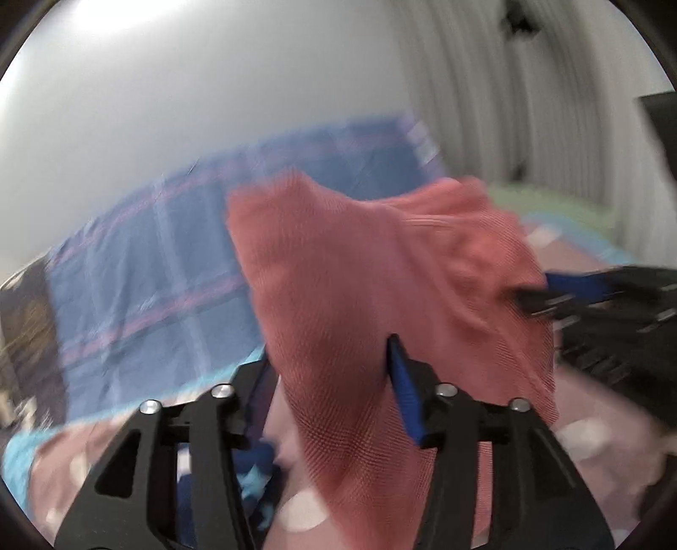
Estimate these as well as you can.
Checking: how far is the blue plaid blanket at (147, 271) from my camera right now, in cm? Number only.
58.1
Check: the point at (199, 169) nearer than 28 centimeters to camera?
nope
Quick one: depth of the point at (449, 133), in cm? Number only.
102.3
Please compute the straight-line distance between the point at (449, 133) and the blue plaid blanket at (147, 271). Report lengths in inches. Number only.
52.5
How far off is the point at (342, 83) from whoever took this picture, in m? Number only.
0.876
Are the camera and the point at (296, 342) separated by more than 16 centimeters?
nope
